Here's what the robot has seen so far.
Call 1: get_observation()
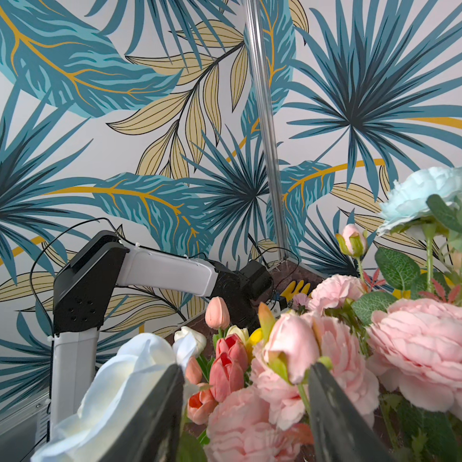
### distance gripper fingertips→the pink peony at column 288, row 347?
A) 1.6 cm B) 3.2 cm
B) 3.2 cm

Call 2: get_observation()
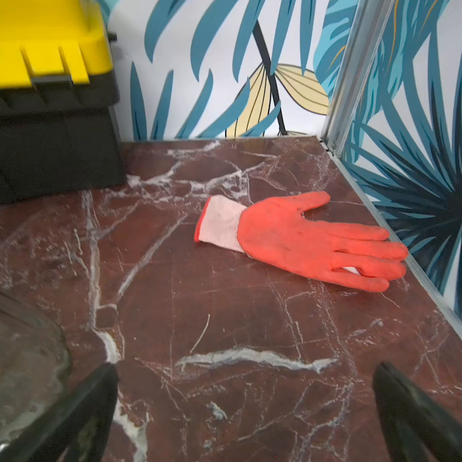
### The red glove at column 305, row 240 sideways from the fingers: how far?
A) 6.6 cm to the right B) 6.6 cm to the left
A) 6.6 cm to the right

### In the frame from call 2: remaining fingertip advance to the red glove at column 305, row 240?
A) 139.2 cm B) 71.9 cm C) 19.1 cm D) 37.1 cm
C) 19.1 cm

